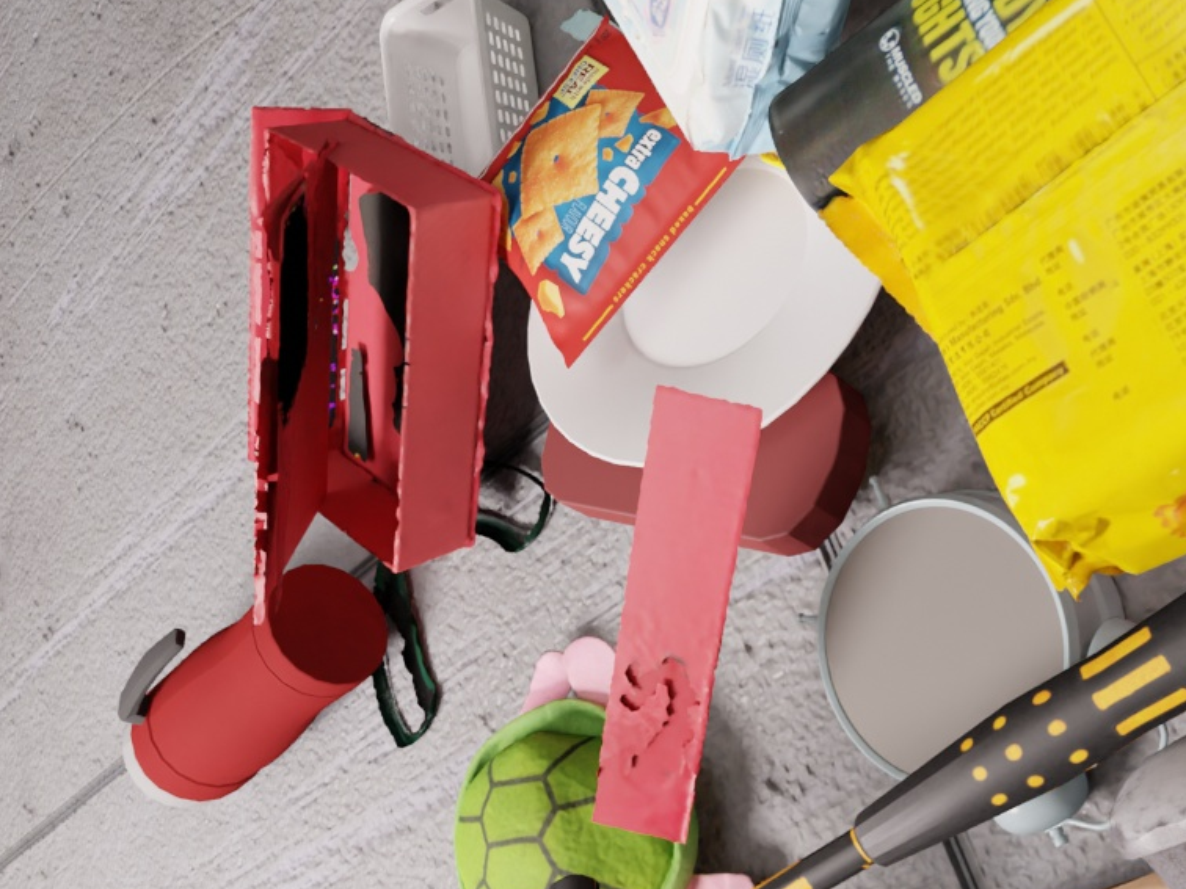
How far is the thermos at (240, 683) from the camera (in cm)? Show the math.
Edges: (138, 784), (371, 591)
Real size parallel to the image plane ≈ 18.1 cm
Size in the image = √((371 - 138)² + (784 - 591)²) = 303 px
Focal length ≈ 1440 px
Distance from the camera = focal length · real size / size in the image = 1440 · 18.1 / 303 = 86.0 cm
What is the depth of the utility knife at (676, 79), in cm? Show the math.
Edges: (561, 26), (775, 20)
Real size parallel to the image plane ≈ 10.5 cm
Size in the image = √((775 - 561)² + (26 - 20)²) = 214 px
Distance from the camera = focal length · real size / size in the image = 1440 · 10.5 / 214 = 70.7 cm
